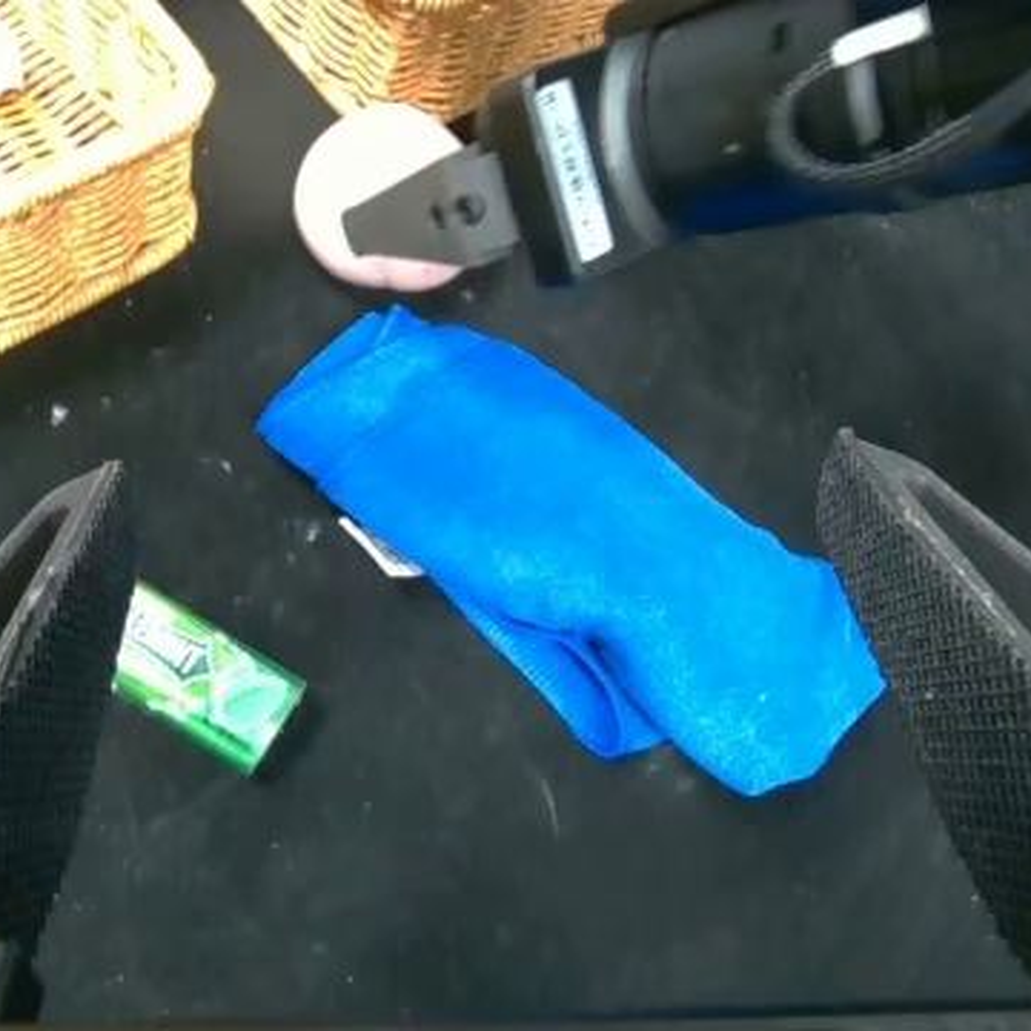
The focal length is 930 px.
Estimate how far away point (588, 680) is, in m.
0.29
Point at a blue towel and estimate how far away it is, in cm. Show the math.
Location: (680, 631)
Opposite edges: (305, 370), (832, 745)
Apparent size = √((832 − 305)² + (745 − 370)²) = 647 px
True size ≈ 19.7 cm
Distance = focal length × true size ÷ apparent size = 930 × 19.7 ÷ 647 = 28.3 cm
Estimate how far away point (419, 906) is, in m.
0.27
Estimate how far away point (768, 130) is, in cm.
19.3
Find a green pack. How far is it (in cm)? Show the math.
Location: (196, 677)
Opposite edges: (169, 723), (225, 633)
Apparent size = √((225 − 169)² + (723 − 633)²) = 106 px
True size ≈ 2.9 cm
Distance = focal length × true size ÷ apparent size = 930 × 2.9 ÷ 106 = 25.4 cm
